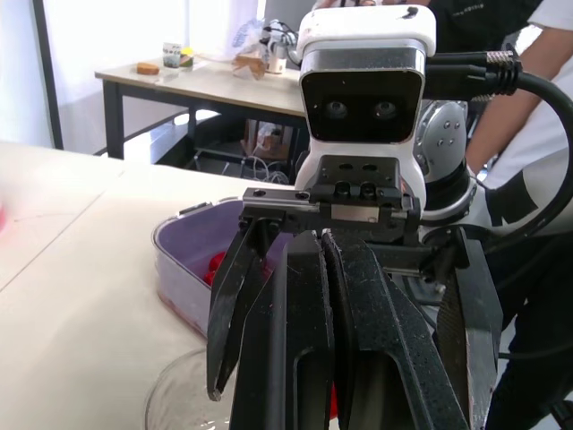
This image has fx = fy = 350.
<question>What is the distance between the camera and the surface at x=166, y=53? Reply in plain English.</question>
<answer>Around 1.240 meters.</answer>
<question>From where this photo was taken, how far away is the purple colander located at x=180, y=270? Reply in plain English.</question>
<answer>The depth is 0.291 meters.</answer>
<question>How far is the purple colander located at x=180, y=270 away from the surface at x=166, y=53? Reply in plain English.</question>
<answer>They're about 1.192 meters apart.</answer>
